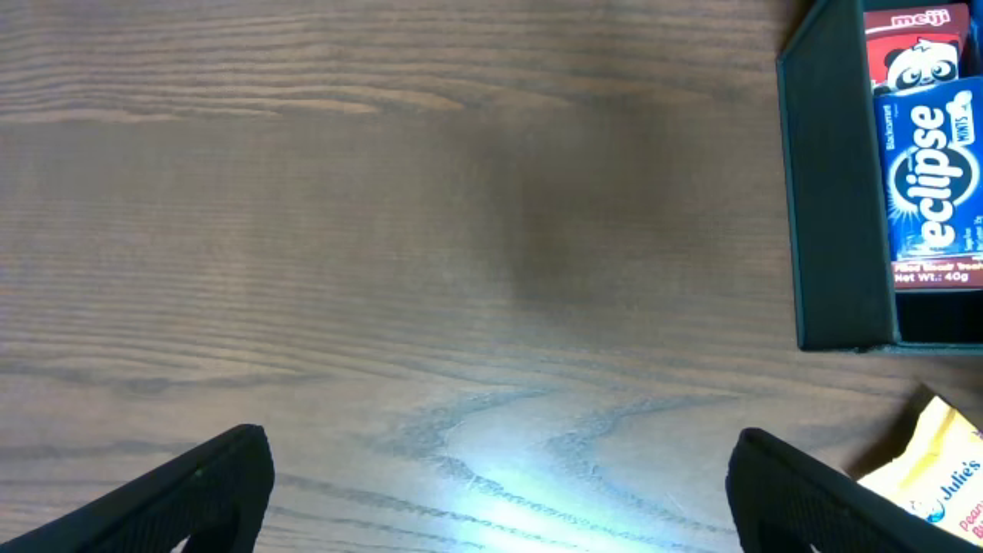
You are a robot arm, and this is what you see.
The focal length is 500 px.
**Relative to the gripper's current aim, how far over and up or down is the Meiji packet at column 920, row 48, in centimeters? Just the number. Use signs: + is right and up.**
20.5, 6.7

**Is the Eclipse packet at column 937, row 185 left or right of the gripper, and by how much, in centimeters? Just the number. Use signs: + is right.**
19.2

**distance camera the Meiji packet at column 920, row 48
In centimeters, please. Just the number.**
23.7

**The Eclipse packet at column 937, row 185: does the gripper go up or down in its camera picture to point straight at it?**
up

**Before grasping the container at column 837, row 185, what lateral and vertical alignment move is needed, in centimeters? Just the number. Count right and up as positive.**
16.9, 0.6

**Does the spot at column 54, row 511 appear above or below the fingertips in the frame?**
below

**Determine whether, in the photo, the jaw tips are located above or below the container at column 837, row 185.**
below

